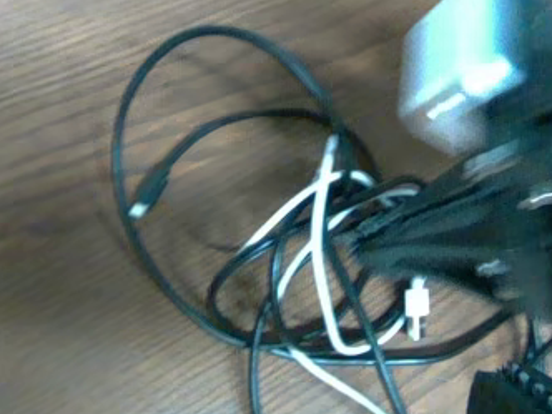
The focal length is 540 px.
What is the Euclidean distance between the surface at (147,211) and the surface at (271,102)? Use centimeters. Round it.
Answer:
10 centimetres
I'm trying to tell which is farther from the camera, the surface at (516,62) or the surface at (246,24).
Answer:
the surface at (246,24)
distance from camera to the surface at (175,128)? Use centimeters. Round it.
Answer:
31 centimetres
